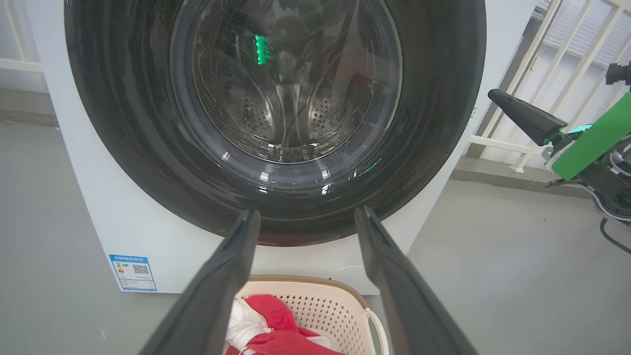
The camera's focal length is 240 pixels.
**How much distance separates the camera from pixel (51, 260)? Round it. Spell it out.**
fifty-four centimetres

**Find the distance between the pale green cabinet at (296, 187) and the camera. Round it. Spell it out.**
pale green cabinet not visible

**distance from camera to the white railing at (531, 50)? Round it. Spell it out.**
one hundred thirty centimetres

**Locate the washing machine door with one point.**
(123, 123)

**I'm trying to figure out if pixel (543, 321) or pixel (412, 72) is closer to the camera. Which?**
pixel (412, 72)

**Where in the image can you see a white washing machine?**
(109, 222)

